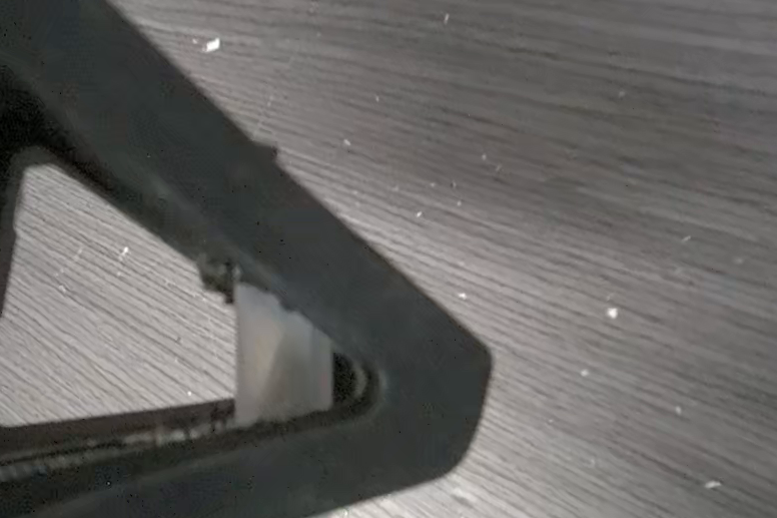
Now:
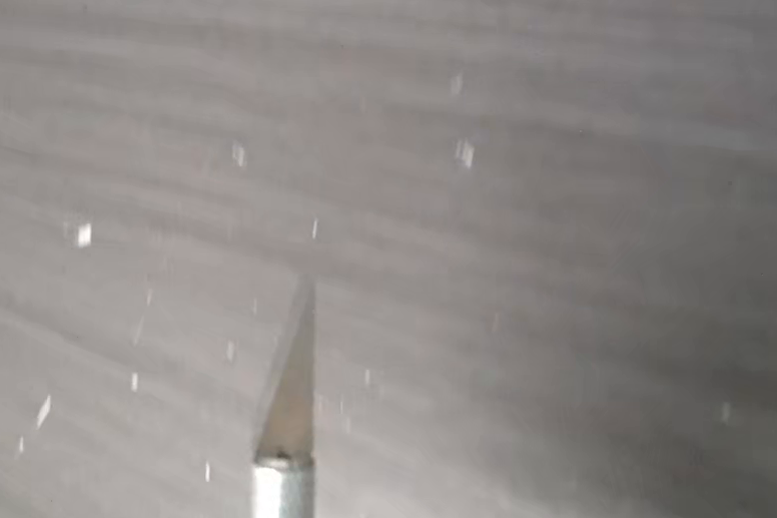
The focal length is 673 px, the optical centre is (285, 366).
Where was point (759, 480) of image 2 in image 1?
out of view
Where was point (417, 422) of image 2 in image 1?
[524, 196]
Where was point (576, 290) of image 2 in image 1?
[700, 56]
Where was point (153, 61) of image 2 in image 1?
out of view
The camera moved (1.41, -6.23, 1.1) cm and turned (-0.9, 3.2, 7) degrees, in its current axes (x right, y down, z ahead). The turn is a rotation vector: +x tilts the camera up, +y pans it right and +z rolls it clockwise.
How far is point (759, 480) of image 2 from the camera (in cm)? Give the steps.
Same point in image 1: out of view, so can't triangulate
Depth by eye ≈ 12.8 cm
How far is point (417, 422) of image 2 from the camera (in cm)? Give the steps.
Same point in image 1: (524, 196)
Lens distortion: small, but non-square pixels can throw off triangulation
Depth by eye ≈ 16.3 cm
